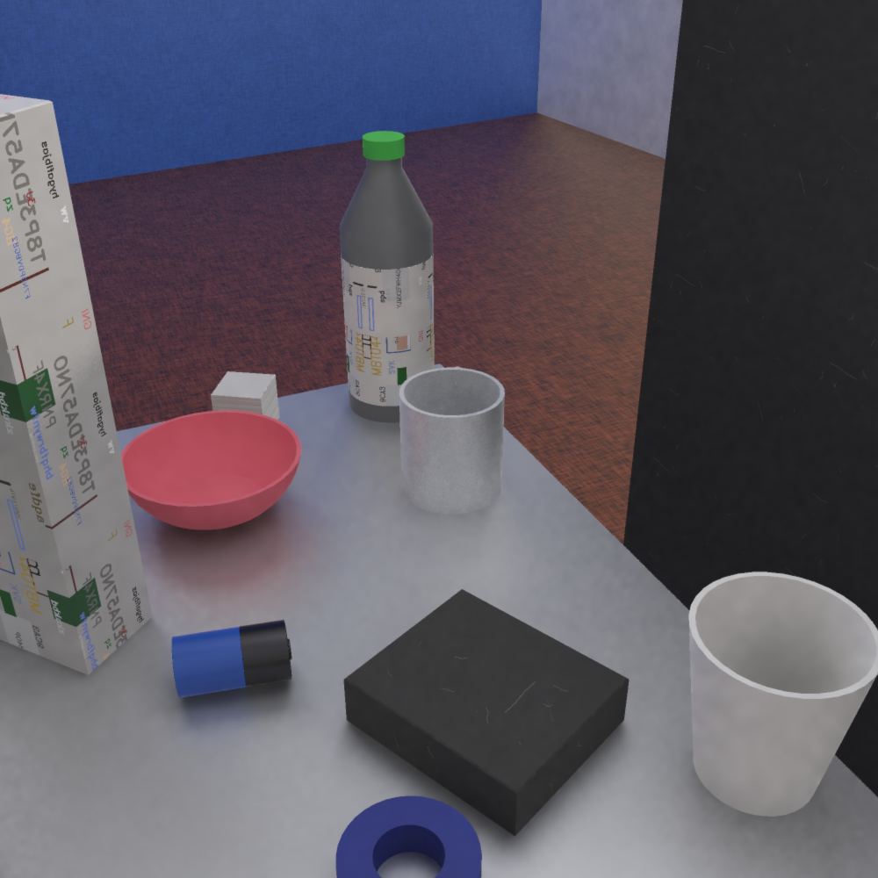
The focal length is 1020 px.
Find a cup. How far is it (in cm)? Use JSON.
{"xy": [783, 651], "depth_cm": 51.5}
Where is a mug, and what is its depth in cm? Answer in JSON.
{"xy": [451, 445], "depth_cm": 67.7}
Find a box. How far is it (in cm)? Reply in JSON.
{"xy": [486, 707], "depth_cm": 50.9}
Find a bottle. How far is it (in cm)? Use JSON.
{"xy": [385, 281], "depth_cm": 75.1}
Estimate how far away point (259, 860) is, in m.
0.470
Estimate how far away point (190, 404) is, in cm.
209.0
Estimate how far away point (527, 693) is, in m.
0.517
